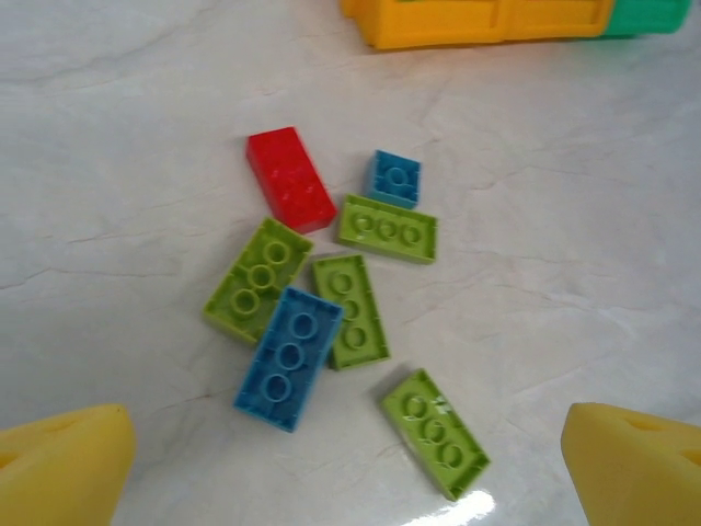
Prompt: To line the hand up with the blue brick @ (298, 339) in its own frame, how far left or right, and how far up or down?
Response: left 2.3 cm, down 5.3 cm

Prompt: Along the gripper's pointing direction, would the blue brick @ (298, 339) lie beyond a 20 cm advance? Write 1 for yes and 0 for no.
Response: 0

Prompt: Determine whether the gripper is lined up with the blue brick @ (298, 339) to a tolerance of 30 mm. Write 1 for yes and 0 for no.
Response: 0

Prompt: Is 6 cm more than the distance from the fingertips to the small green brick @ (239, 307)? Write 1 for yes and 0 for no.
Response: 0

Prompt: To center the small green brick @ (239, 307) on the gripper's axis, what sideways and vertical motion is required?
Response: left 5.5 cm, down 4.5 cm

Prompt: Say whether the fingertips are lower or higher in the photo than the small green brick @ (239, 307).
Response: lower

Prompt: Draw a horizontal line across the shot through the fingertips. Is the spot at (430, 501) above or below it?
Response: below

